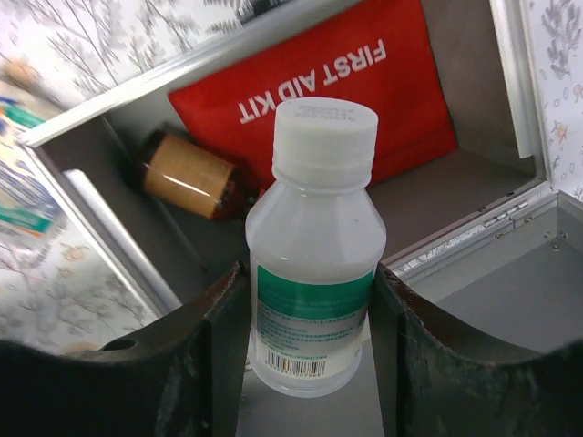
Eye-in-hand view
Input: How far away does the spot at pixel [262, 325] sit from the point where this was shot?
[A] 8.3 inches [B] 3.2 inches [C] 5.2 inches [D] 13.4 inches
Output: C
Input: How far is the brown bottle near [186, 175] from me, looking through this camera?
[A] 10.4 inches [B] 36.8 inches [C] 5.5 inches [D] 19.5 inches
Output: A
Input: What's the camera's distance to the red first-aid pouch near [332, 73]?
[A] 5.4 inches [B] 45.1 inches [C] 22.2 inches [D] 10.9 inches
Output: D
